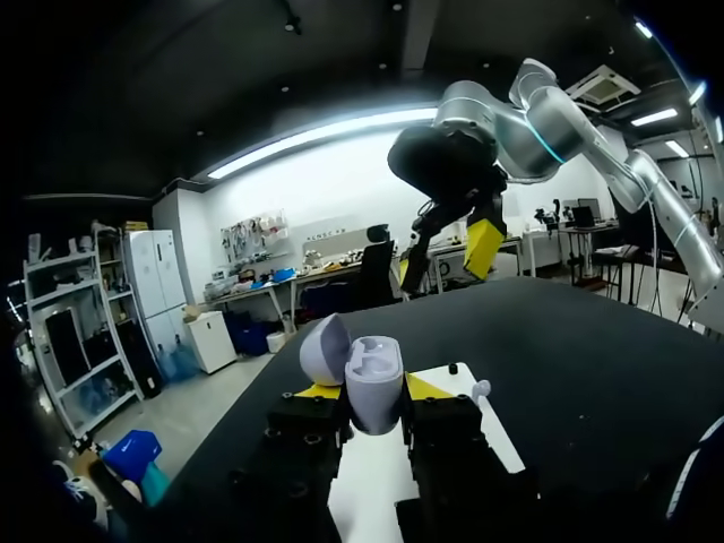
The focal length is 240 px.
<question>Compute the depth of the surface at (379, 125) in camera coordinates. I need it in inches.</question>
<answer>107.7 in.</answer>
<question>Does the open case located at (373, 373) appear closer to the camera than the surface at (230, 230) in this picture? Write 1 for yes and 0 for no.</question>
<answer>1</answer>
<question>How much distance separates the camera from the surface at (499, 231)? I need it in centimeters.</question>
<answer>15.7 cm.</answer>
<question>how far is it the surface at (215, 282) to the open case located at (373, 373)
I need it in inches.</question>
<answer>136.7 in.</answer>
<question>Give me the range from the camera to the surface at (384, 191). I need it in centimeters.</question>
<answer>294.4 cm.</answer>
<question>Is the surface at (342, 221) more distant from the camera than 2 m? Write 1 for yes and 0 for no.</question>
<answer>1</answer>
